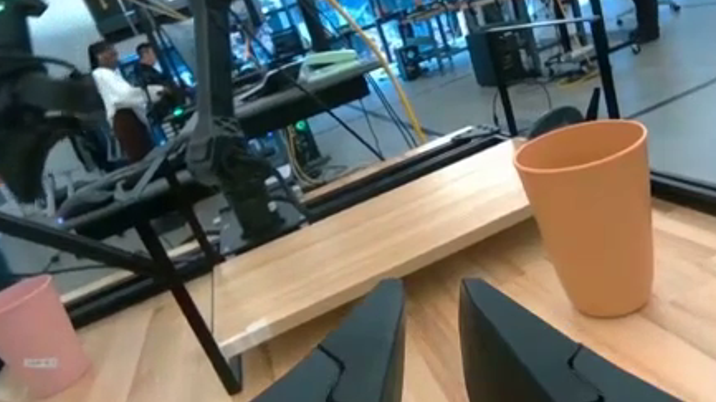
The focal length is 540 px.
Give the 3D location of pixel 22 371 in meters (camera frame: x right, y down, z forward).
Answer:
(-0.338, 0.172, 0.555)

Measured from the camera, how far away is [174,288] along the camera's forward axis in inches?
16.02

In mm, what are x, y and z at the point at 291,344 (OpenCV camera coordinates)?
(-58, 127, 477)

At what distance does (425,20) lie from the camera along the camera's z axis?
4.671m

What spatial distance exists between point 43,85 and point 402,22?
14.500 feet

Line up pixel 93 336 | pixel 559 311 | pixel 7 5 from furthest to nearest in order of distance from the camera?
pixel 93 336 > pixel 7 5 > pixel 559 311

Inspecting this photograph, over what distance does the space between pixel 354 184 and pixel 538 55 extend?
4.389 meters

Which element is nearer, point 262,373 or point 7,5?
point 262,373

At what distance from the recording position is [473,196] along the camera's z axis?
21.21 inches

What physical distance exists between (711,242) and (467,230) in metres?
0.192

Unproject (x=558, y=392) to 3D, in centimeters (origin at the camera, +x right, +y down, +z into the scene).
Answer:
(2.4, 2.3, 6.2)

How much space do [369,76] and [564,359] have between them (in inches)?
46.28

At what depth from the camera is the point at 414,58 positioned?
4.776 m

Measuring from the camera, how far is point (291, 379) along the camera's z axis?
0.215ft

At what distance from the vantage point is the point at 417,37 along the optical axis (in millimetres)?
4745

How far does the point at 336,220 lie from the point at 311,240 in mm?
46

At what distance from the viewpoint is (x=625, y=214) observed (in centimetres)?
32.5

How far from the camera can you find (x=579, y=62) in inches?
177.10

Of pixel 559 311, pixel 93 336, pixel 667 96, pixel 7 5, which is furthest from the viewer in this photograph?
pixel 667 96

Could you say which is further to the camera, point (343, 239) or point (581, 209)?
point (343, 239)

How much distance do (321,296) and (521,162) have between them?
7.82 inches

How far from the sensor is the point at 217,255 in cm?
65.7

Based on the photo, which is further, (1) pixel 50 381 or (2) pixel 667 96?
(2) pixel 667 96
